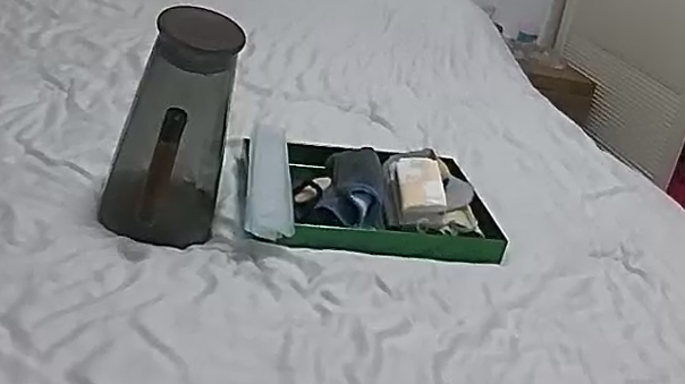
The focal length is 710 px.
<question>Does the dark jug at (160, 192) measure wider than 200 mm across?</question>
<answer>no</answer>
<question>Could you tell me how long the dark jug at (160, 192) is in the real world? Use mm.</question>
<answer>227 mm</answer>
<question>Report the depth value at the green tray at (488, 248). Use mm.</question>
<answer>741 mm</answer>
